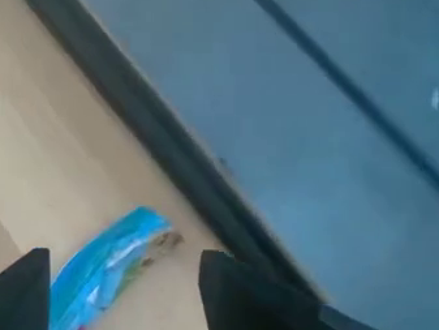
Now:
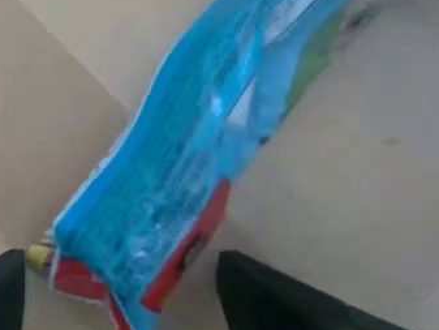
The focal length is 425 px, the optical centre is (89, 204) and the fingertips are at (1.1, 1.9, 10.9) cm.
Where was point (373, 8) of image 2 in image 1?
[151, 259]
